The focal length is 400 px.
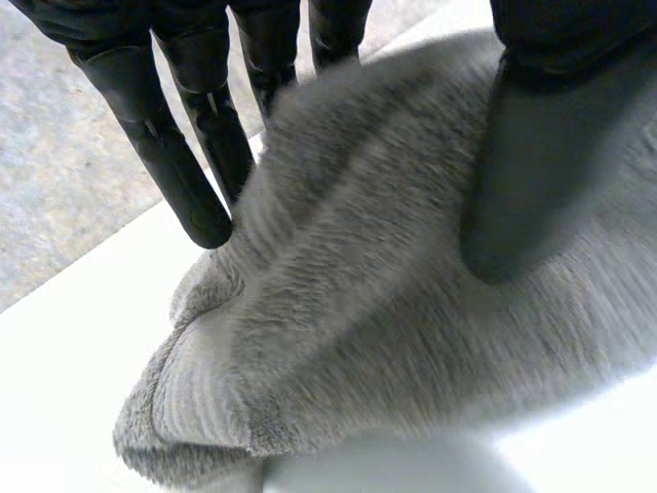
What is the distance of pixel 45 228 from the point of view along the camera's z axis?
1.828 ft

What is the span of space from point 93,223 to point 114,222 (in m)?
0.027

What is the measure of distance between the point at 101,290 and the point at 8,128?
0.260 m

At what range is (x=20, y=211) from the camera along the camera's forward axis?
53.7cm

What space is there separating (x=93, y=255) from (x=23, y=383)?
24.2 cm

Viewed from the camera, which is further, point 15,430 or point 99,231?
point 99,231

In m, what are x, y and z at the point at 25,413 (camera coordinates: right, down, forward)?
(-0.242, 0.130, 0.318)

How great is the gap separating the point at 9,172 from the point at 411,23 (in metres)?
0.713

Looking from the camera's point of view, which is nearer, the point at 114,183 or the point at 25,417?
the point at 25,417

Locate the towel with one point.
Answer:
(359, 309)

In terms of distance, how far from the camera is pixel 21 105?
1.672 feet

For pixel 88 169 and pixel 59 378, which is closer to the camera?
pixel 59 378

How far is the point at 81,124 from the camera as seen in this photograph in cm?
54.8

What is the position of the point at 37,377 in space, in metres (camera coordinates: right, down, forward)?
(-0.261, 0.114, 0.356)

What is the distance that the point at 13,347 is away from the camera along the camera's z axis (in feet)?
1.424

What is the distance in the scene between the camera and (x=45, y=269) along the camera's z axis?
1.868 ft

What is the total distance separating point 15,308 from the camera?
0.536 meters

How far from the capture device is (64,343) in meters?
0.385
